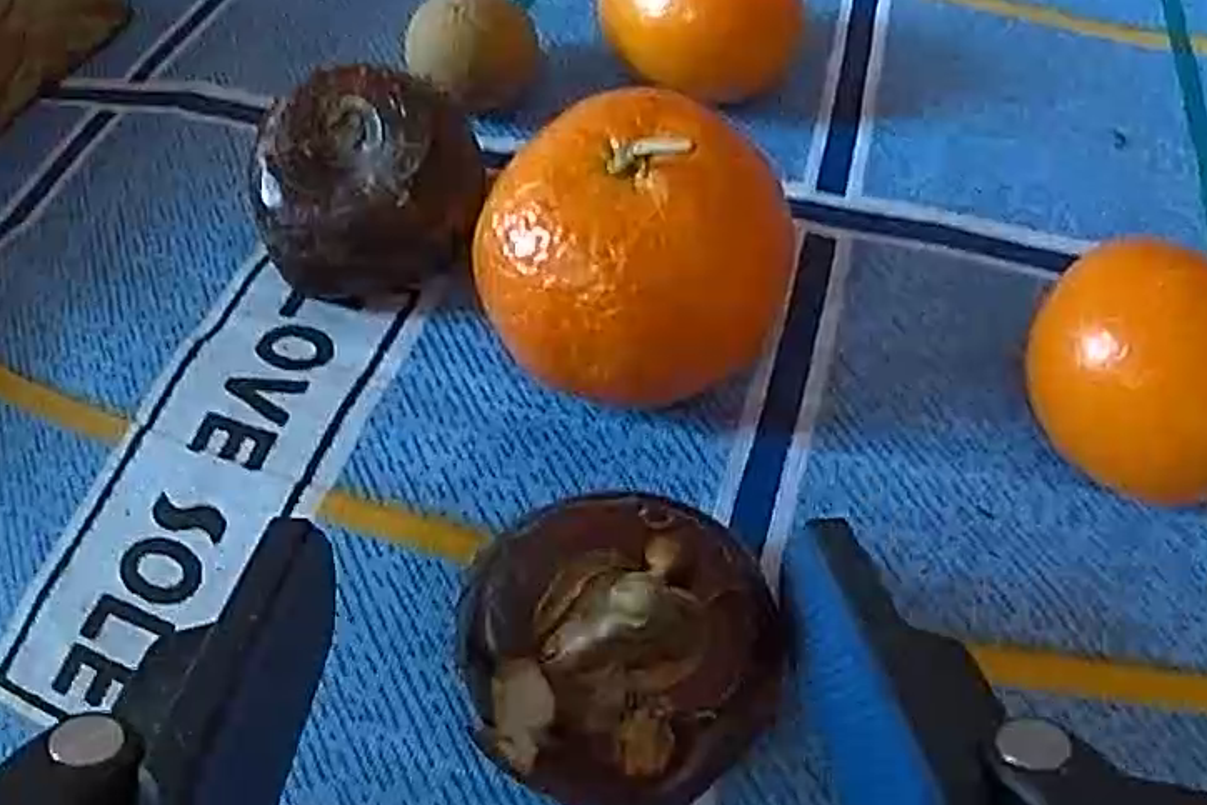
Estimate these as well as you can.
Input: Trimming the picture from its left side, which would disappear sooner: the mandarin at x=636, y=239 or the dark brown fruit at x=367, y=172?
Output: the dark brown fruit
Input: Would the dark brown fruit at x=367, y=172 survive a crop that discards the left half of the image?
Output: no
